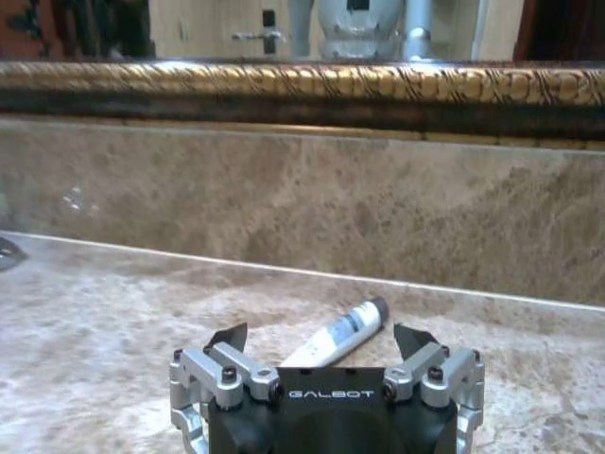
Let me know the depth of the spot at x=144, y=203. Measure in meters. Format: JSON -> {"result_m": 0.40}
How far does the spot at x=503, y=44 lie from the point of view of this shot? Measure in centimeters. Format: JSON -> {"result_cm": 143}
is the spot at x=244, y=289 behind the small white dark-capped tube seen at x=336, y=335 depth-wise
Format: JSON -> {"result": true}
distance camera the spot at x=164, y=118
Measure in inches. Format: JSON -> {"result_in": 14}
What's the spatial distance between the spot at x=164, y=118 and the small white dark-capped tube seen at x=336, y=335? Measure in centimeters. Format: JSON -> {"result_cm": 28}
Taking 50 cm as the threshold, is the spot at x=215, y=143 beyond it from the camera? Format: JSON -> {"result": false}
